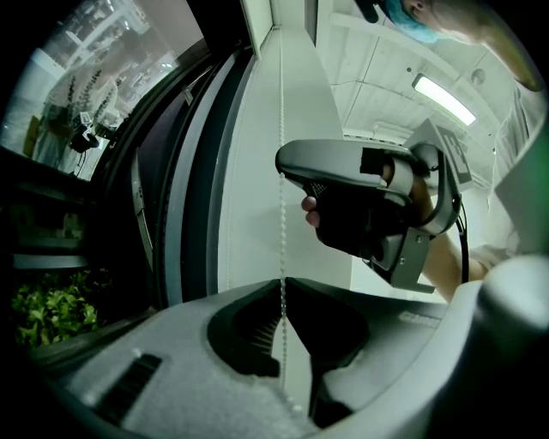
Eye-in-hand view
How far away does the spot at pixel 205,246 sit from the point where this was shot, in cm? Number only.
17.9
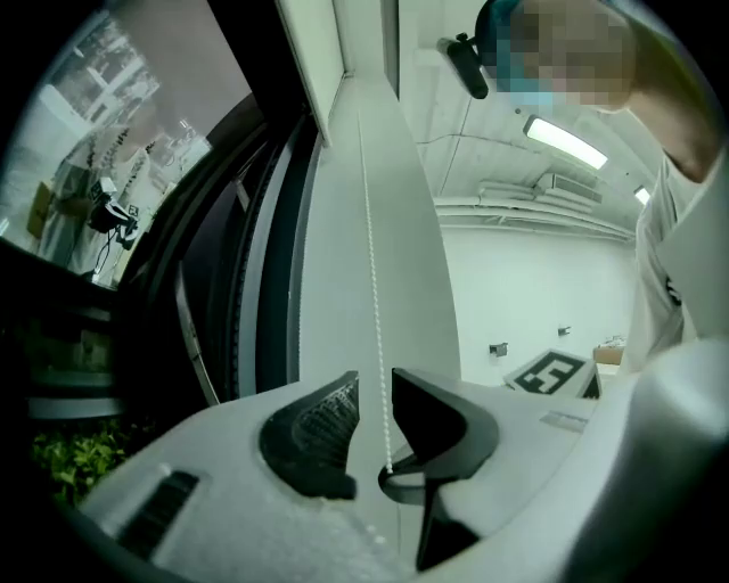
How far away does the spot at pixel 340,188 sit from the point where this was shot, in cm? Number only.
29.6
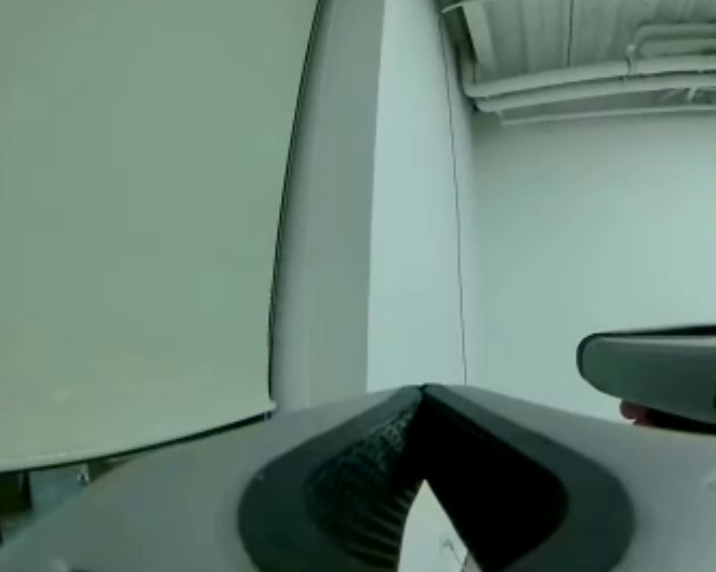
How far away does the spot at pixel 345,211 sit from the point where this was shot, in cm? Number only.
63.2
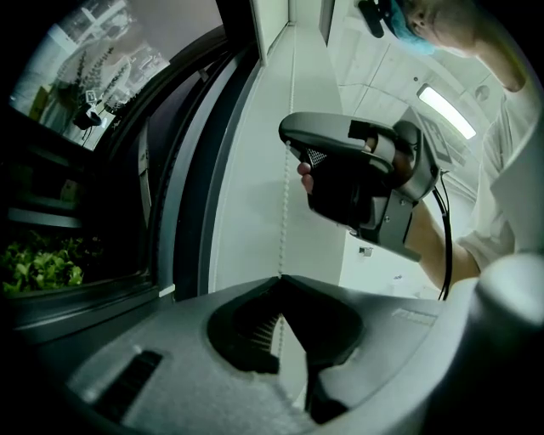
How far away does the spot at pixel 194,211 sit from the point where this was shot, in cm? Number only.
18.4
